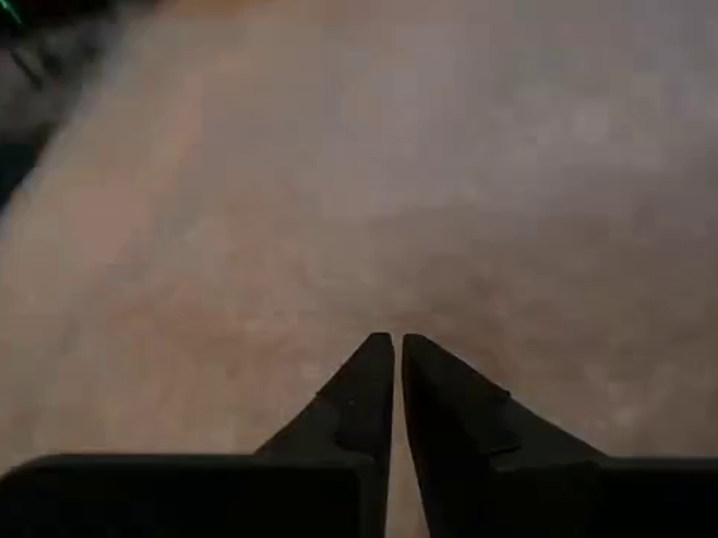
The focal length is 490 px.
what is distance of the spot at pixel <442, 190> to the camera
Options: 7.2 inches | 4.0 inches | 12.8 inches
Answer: 7.2 inches
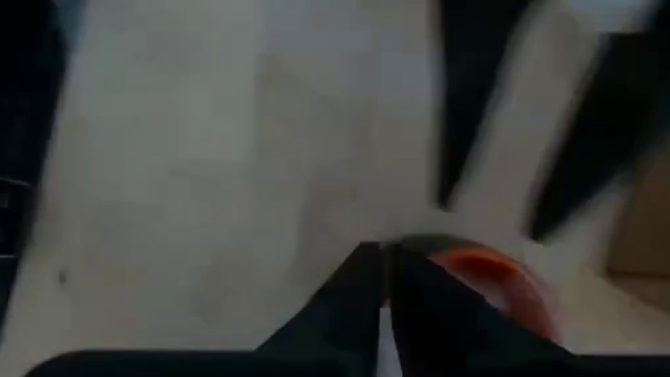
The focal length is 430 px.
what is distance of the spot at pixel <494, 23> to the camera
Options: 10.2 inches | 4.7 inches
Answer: 4.7 inches
